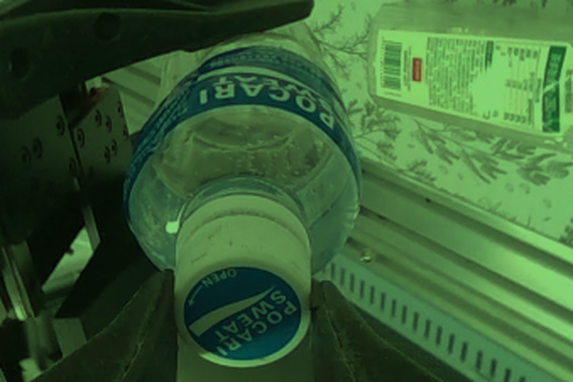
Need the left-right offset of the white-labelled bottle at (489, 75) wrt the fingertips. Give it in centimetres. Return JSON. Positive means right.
{"right_cm": 11.2}

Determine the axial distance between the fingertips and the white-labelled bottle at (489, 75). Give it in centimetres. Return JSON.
{"value_cm": 16.9}

